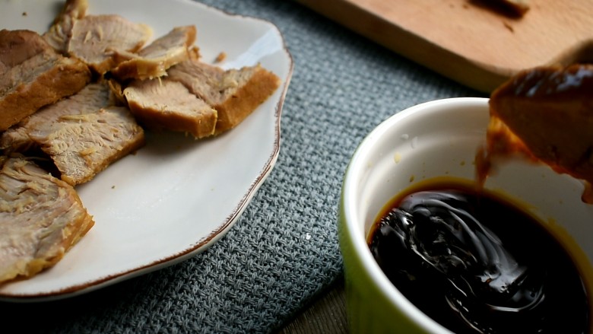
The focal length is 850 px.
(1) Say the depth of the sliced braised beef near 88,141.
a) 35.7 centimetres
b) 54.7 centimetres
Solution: a
